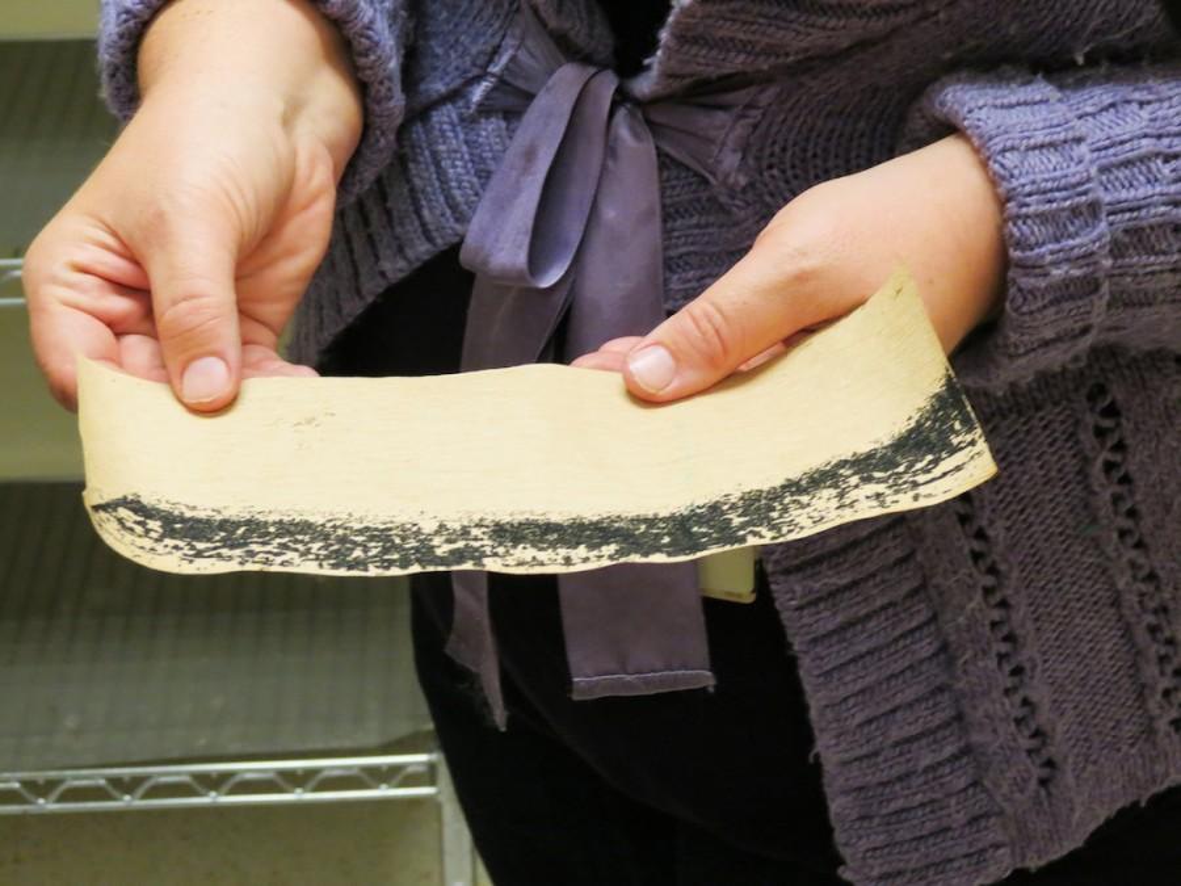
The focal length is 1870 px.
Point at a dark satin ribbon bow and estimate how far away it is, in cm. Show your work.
Pixel: (600, 293)
Endpoints: (526, 9), (595, 692)
Apparent span = sqrt((595 - 526)^2 + (692 - 9)^2) = 686 px
Actual span ≈ 33.0 cm
Distance from the camera = focal length * actual span / apparent span = 1870 * 33.0 / 686 = 90.0 cm
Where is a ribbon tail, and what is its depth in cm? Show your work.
Pixel: (616, 306)
Endpoints: (616, 112), (637, 695)
Apparent span = sqrt((637 - 616)^2 + (695 - 112)^2) = 583 px
Actual span ≈ 28.0 cm
Distance from the camera = focal length * actual span / apparent span = 1870 * 28.0 / 583 = 89.8 cm
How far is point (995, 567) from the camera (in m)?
0.883
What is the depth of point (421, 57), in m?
0.944
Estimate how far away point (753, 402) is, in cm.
78.0
